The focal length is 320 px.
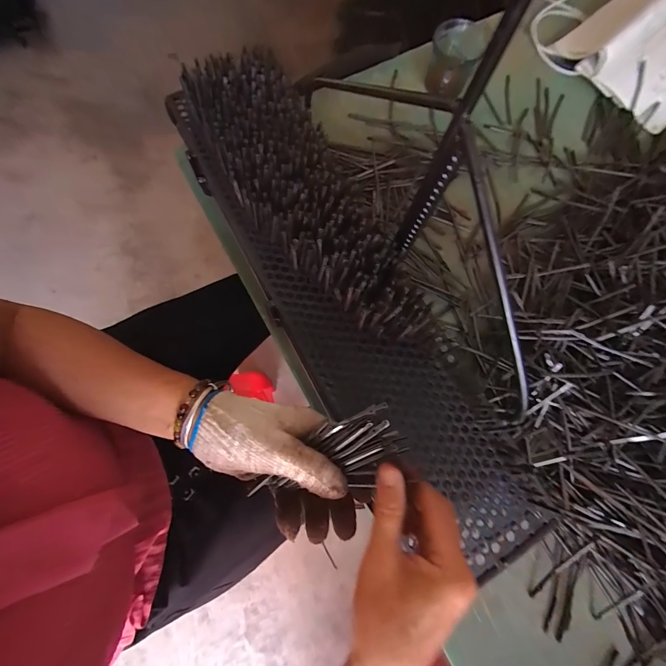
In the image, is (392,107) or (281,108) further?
(392,107)

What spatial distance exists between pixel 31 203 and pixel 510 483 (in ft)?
5.371

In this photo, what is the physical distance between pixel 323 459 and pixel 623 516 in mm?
343

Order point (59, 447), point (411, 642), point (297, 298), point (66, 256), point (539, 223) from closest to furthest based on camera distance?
point (411, 642)
point (59, 447)
point (297, 298)
point (539, 223)
point (66, 256)

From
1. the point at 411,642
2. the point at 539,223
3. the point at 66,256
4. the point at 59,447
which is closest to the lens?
the point at 411,642

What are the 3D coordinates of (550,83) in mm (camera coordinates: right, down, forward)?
(359, -411, 531)

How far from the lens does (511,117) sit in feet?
1.694

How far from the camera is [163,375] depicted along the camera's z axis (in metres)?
0.261

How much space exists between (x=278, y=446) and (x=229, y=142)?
306 mm

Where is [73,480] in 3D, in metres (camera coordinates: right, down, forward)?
(-0.193, 0.110, 0.240)

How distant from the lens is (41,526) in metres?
0.205

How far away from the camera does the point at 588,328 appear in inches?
15.26

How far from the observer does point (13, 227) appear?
1.136 m

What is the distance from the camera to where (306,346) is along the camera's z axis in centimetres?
32.2

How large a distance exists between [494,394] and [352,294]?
0.721ft

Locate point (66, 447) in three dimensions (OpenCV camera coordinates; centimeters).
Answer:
(-20.6, 8.8, 24.9)

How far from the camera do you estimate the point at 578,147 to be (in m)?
0.494

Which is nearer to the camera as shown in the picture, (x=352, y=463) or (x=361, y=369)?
(x=352, y=463)

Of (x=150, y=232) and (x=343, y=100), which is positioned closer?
(x=343, y=100)

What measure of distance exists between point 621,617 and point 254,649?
86.8 centimetres

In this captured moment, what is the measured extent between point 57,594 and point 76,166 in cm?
145.6

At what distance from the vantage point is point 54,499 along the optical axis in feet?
0.727

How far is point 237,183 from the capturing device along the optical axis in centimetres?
32.7
